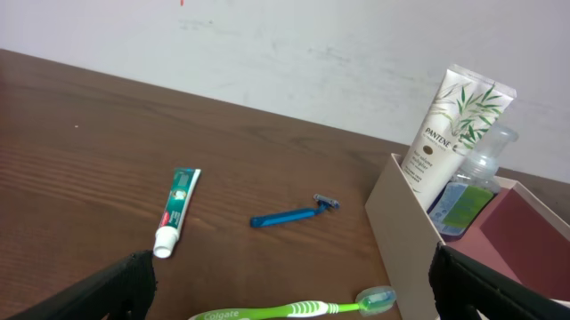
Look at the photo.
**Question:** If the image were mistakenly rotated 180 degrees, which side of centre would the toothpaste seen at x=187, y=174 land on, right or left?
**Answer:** Right.

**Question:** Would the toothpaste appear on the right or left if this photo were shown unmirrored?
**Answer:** Left.

